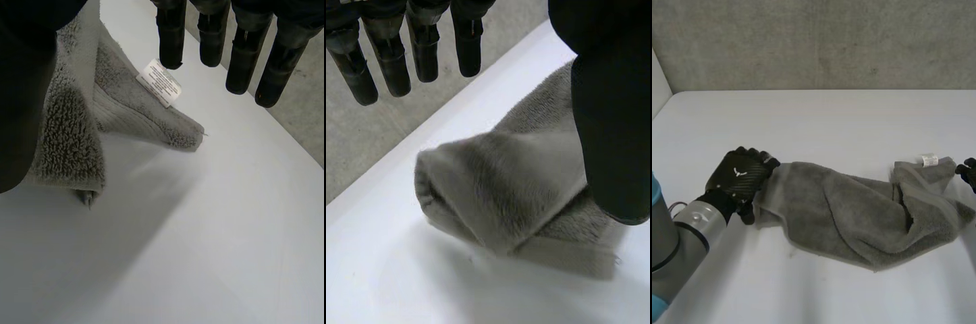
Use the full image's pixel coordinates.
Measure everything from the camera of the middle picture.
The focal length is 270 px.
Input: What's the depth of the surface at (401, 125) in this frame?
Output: Looking through the camera, the surface at (401, 125) is about 68.8 cm away.
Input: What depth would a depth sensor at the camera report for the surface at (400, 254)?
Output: From the viewpoint of this photo, the surface at (400, 254) is 26.6 cm away.
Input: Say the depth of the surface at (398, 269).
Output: The range from the camera to the surface at (398, 269) is 24.9 cm.
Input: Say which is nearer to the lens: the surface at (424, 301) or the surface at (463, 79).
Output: Between the surface at (424, 301) and the surface at (463, 79), the lens is nearest to the surface at (424, 301).
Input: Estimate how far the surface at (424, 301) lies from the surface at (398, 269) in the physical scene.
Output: The estimated distance from the surface at (424, 301) to the surface at (398, 269) is 6.4 cm.
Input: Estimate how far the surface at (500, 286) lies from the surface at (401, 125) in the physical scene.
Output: The estimated distance from the surface at (500, 286) to the surface at (401, 125) is 58.9 cm.
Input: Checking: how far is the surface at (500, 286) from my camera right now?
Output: The depth of the surface at (500, 286) is 18.0 cm.
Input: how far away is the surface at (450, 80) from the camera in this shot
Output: The surface at (450, 80) is at a depth of 75.7 cm.
